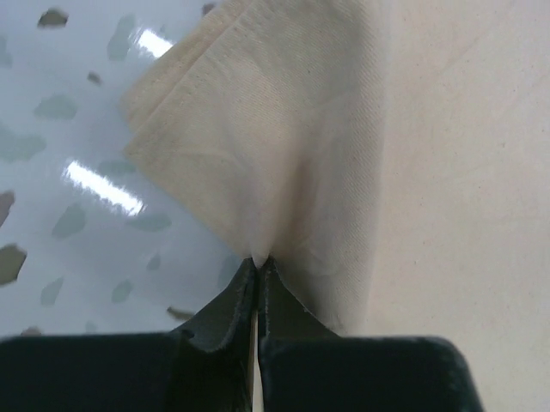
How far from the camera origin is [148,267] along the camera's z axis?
14.6cm

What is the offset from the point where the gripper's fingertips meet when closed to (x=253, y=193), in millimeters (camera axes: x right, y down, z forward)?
(-3, -31, -7)

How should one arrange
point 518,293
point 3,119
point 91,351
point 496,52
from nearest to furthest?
point 91,351 < point 3,119 < point 496,52 < point 518,293

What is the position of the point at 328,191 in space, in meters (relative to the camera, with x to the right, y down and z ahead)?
(0.020, -0.007, 0.142)

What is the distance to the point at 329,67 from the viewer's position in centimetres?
13.3

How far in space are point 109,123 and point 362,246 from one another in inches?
4.54

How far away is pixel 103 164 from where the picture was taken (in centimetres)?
13.4

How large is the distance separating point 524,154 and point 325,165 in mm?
101

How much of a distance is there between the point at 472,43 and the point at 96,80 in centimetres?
15.7

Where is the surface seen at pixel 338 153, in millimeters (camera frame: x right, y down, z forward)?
(24, -23, 138)

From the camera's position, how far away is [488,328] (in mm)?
179

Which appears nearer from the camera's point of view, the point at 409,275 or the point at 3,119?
the point at 3,119

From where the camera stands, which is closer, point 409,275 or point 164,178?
point 164,178

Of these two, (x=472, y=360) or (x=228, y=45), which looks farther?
(x=472, y=360)

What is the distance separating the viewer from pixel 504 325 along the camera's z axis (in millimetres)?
180

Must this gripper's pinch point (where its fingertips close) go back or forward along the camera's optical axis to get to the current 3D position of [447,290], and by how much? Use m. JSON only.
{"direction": "forward", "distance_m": 0.022}

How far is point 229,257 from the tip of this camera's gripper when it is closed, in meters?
0.01

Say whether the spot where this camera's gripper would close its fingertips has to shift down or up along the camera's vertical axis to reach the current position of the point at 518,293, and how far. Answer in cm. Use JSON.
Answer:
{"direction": "down", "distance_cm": 2.1}

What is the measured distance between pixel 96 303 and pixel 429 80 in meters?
0.18

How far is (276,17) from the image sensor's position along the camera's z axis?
0.423 feet

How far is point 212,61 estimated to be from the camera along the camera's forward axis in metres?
0.13

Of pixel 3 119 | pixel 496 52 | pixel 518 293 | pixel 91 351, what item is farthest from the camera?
pixel 518 293

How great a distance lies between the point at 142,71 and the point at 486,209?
0.17 meters

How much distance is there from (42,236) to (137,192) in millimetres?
43

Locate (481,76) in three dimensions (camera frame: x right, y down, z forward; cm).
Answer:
(9.0, -5.9, 14.8)

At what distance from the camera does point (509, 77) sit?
15.0cm

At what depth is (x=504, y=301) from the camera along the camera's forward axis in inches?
6.95
